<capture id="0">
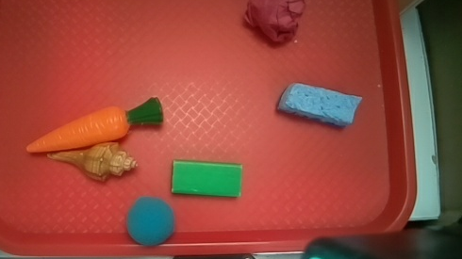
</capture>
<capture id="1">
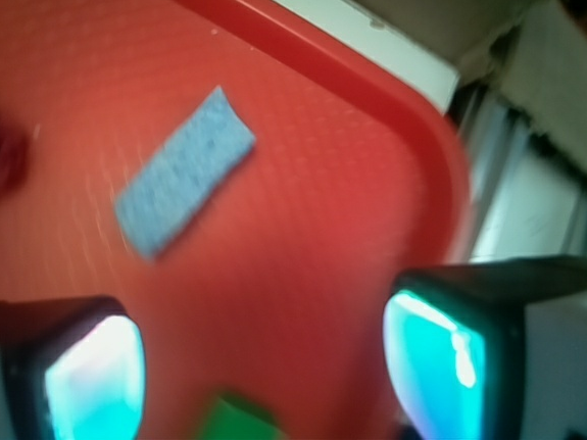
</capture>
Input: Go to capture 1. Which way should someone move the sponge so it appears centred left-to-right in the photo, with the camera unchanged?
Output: right
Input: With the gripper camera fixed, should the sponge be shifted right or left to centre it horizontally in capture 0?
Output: left
